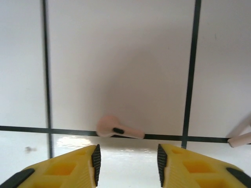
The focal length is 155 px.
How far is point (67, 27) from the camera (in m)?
0.10
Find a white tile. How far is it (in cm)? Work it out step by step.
Position in the image: (117, 58)
Edge pixels: (50, 67), (188, 67)
Apparent span = 188 - 50 = 138 px
Physical span: about 9.4 cm
Distance = focal length * physical span / apparent span = 155 * 9.4 / 138 = 10.6 cm
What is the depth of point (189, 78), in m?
0.10
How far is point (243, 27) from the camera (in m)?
0.10
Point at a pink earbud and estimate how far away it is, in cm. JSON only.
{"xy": [117, 130], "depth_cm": 11.1}
